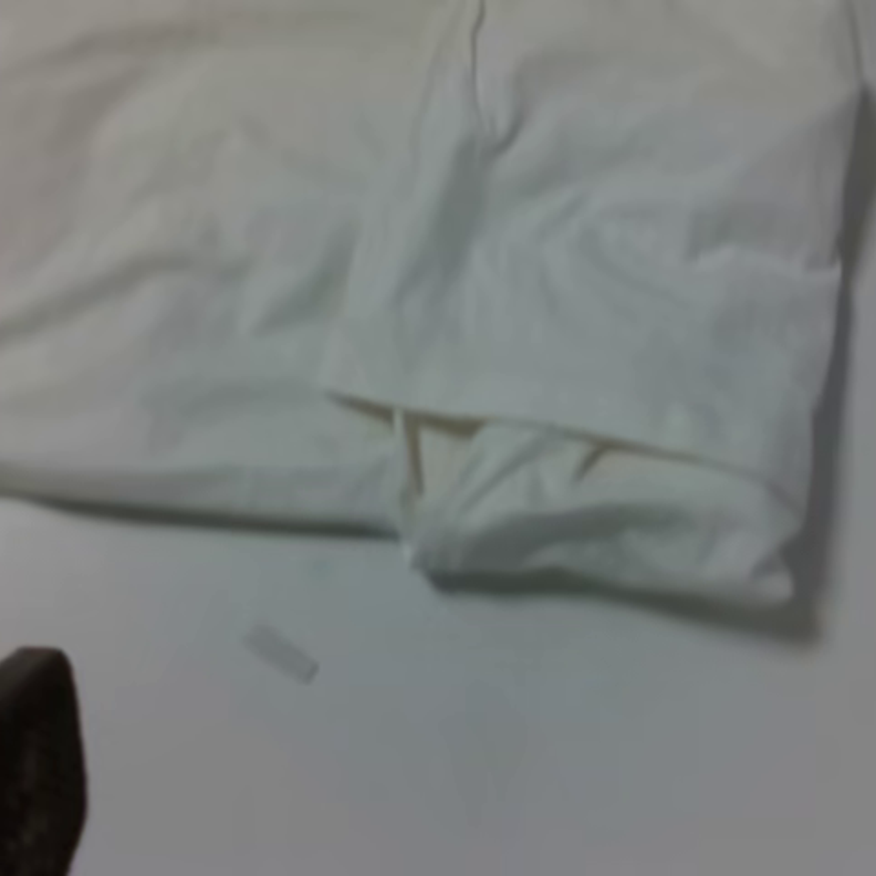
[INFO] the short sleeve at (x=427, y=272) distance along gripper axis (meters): 0.342
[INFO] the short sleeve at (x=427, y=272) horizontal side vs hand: left
